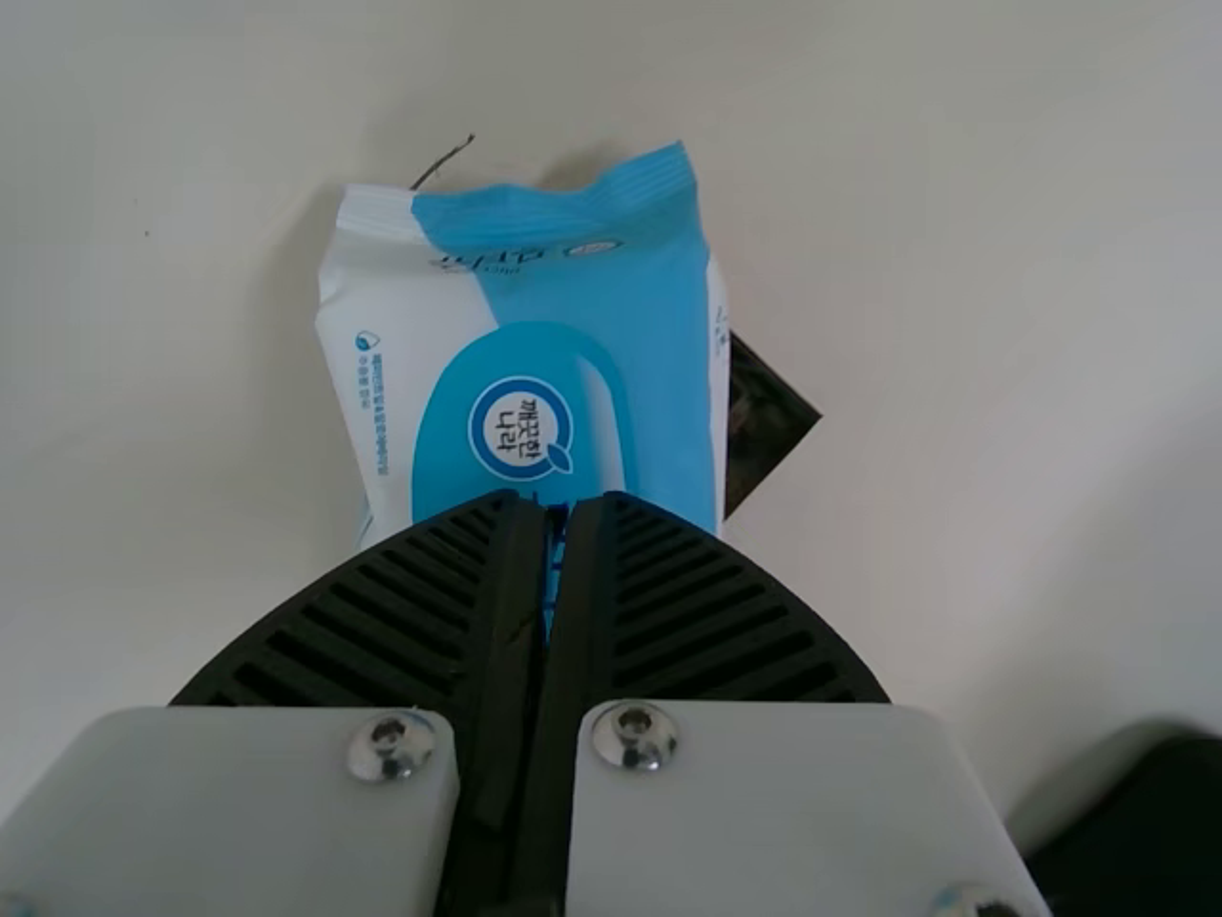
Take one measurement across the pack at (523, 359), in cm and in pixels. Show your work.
Physical size ≈ 7.8 cm
Edge pixels: (334, 383), (728, 333)
Size in pixels = sqrt((728 - 334)^2 + (383 - 333)^2) = 397 px
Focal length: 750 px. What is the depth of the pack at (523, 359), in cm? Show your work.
Distance from the camera = focal length * physical size / size in pixels = 750 * 7.8 / 397 = 14.7 cm
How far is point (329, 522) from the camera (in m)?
0.20
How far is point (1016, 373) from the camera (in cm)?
19.4
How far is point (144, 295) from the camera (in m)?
0.18
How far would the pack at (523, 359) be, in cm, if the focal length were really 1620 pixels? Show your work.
Distance from the camera = focal length * physical size / size in pixels = 1620 * 7.8 / 397 = 31.8 cm
